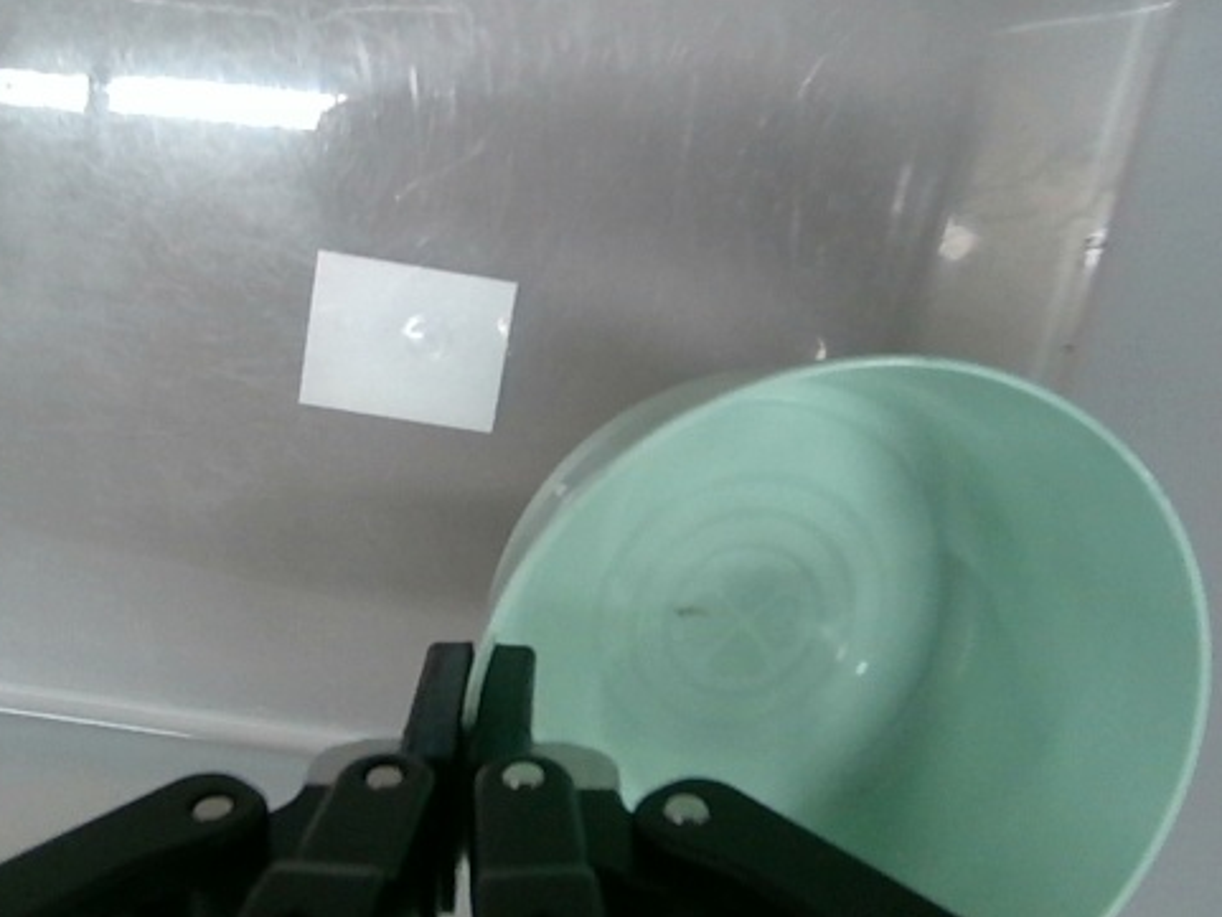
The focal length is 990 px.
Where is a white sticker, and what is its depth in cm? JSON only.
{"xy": [405, 339], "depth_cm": 22.4}
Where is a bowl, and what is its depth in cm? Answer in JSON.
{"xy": [859, 638], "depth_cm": 21.4}
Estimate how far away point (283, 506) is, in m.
0.232
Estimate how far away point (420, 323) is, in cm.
22.3
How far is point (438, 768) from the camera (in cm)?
12.4
